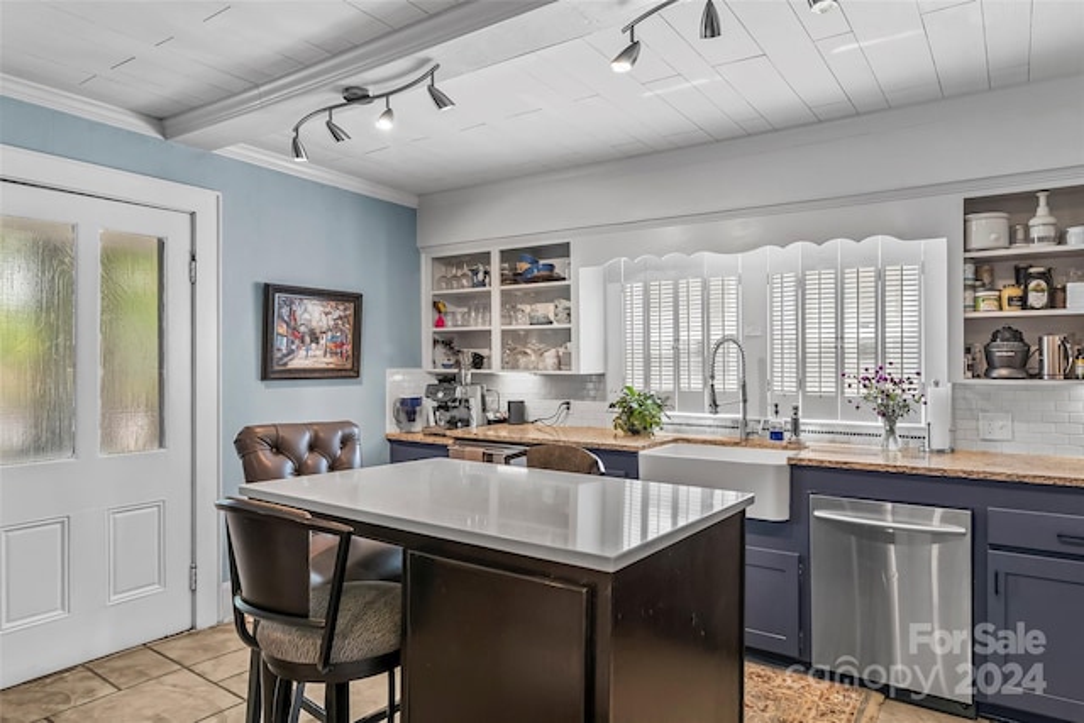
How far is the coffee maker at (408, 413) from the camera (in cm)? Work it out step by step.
Edge pixels: (408, 396), (408, 431)
Real span ≈ 23.6 cm
Span in the image = 431 − 396 = 35 px
Focal length ≈ 710 px
Distance = focal length × real span ÷ span in the image = 710 × 23.6 ÷ 35 = 478.7 cm
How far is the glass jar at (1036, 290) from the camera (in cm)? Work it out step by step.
Edge pixels: (1037, 266), (1037, 309)
Real span ≈ 19.0 cm
Span in the image = 309 − 266 = 43 px
Distance = focal length × real span ÷ span in the image = 710 × 19.0 ÷ 43 = 313.7 cm
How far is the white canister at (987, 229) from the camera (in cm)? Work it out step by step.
Edge pixels: (964, 231), (1009, 231)
Real span ≈ 20.2 cm
Span in the image = 1009 − 964 = 45 px
Distance = focal length × real span ÷ span in the image = 710 × 20.2 ÷ 45 = 318.7 cm
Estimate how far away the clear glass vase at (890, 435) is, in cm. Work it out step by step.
Edge pixels: (890, 417), (890, 450)
Real span ≈ 15.5 cm
Span in the image = 450 − 417 = 33 px
Distance = focal length × real span ÷ span in the image = 710 × 15.5 ÷ 33 = 333.5 cm
